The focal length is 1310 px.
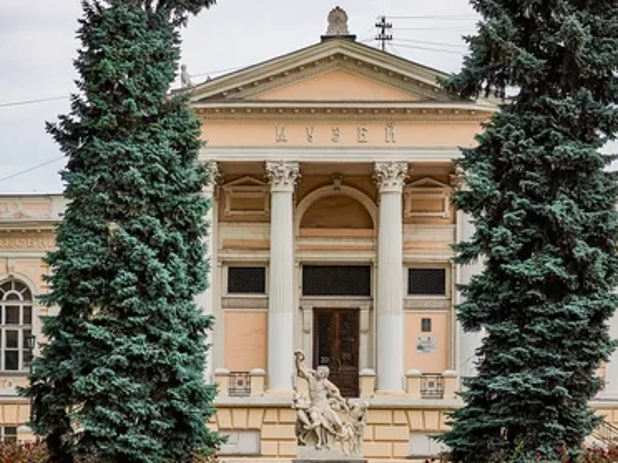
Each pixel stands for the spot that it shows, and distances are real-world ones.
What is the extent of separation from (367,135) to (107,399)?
53.8ft

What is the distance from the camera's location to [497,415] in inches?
886

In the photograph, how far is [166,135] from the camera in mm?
22947

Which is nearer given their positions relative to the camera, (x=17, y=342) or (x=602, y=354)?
(x=602, y=354)

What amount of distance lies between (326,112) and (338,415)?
51.6 feet

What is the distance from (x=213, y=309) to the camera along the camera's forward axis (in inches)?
1515

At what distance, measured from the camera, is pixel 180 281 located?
894 inches

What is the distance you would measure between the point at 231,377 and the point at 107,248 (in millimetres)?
14180

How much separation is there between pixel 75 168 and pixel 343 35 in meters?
16.2

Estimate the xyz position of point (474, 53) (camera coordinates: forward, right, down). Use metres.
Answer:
(24.25, 3.05, -3.27)

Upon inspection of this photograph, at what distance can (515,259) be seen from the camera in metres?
23.0

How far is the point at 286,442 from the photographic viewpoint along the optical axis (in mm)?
34707

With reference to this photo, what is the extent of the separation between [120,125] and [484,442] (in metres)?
8.38

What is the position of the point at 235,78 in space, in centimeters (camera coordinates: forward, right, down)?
(3627, -203, -420)

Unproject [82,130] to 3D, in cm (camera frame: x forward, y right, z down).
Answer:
(2294, -394, -176)

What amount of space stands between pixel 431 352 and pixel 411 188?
195 inches

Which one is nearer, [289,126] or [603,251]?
[603,251]

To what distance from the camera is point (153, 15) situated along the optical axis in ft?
76.8

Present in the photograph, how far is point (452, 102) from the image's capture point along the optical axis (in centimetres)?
3591

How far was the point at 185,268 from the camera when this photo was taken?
22858 mm
